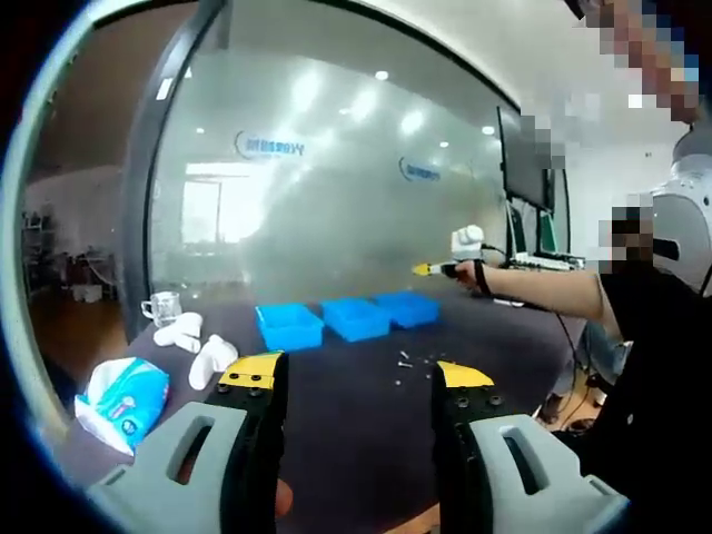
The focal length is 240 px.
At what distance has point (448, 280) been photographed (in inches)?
44.98

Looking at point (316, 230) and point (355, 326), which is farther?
point (316, 230)

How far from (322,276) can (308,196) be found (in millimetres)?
277

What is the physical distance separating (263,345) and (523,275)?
55.3cm

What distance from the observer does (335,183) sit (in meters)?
0.799

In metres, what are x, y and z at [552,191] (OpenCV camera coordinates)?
(1.168, -0.409, 1.063)

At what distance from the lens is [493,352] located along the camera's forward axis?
40.4cm

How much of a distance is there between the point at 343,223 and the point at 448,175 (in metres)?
0.632

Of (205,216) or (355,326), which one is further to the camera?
(205,216)

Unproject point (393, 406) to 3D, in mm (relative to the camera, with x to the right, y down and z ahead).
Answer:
(41, 199, 270)

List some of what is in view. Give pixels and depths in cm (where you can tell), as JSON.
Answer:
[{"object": "dark table", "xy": [334, 423], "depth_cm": 23.4}, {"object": "glass mug", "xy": [162, 307]}]

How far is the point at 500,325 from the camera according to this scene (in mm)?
548

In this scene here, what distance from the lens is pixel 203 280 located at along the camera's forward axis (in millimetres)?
610

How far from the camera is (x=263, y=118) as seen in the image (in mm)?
642

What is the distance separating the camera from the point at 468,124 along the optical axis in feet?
3.794

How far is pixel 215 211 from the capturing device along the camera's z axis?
2.009 feet

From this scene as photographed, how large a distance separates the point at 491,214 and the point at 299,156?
1.168m

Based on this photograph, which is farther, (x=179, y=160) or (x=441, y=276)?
(x=441, y=276)
